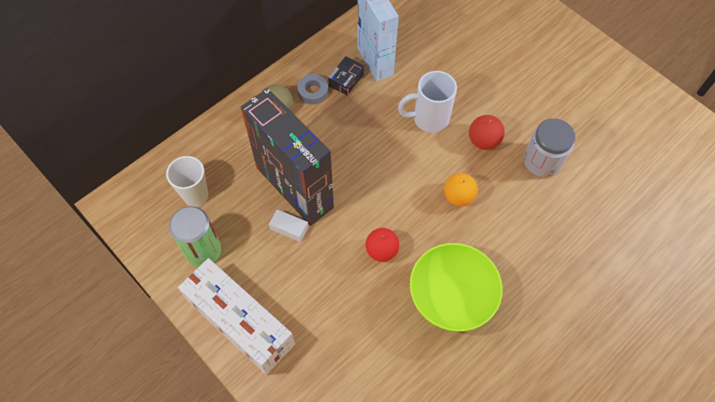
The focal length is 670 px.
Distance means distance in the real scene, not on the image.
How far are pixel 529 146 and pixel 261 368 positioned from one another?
0.628 m

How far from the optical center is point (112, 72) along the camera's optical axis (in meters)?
1.280

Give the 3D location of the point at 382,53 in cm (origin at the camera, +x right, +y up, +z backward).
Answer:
(4.9, 28.7, -131.6)

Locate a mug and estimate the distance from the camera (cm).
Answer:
(428, 109), 126.9 cm

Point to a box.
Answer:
(288, 225)

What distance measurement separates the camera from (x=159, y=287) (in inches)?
46.84

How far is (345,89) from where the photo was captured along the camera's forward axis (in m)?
1.355

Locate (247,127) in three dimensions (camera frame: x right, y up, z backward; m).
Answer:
(-0.188, 0.126, -1.155)

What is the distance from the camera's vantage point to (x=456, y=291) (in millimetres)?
1186

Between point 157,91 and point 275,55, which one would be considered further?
point 275,55

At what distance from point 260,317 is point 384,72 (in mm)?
570

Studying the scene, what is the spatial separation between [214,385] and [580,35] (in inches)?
52.76

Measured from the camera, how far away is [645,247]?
1.229 m

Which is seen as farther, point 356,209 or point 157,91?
point 157,91

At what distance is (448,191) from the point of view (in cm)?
123.2

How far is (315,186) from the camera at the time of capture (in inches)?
44.48

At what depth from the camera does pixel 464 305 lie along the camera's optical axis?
1.175 meters

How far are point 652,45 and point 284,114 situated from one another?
187.9cm

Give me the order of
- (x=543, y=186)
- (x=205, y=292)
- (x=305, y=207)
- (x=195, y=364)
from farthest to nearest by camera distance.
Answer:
1. (x=195, y=364)
2. (x=543, y=186)
3. (x=305, y=207)
4. (x=205, y=292)
